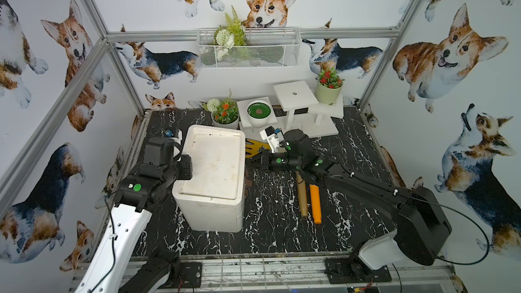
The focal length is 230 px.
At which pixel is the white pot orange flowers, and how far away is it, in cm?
(225, 113), 97.7 cm
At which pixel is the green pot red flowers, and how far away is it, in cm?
(329, 85), 97.2 cm
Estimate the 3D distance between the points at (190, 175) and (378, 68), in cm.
98.2
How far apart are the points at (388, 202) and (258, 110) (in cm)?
54.5
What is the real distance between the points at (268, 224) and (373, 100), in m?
0.830
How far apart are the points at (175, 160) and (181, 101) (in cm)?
66.3
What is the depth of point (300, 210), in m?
0.886
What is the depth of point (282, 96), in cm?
97.4
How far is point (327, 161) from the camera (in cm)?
62.5
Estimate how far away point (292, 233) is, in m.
0.839
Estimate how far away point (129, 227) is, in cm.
43.0
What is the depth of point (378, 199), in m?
0.492
